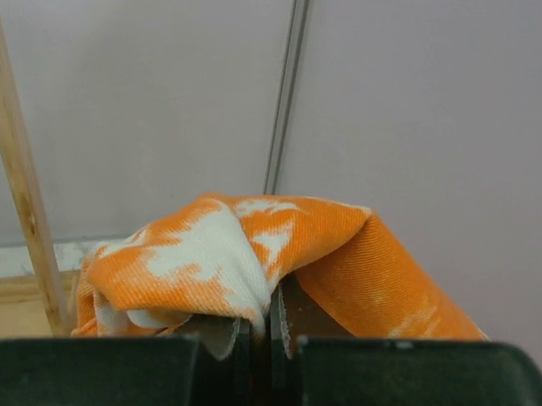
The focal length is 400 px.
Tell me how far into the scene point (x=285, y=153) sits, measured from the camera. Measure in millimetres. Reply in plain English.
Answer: The z-distance from the camera to point (x=285, y=153) is 835 mm.
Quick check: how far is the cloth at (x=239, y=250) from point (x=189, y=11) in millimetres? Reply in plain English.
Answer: Taking depth into account, the cloth at (x=239, y=250) and point (x=189, y=11) are 668 mm apart.
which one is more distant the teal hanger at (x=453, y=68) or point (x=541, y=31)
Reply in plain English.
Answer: The camera can't see the teal hanger from here.
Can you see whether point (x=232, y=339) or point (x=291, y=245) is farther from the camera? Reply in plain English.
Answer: When point (x=232, y=339) and point (x=291, y=245) are compared by camera distance, the farther is point (x=291, y=245).
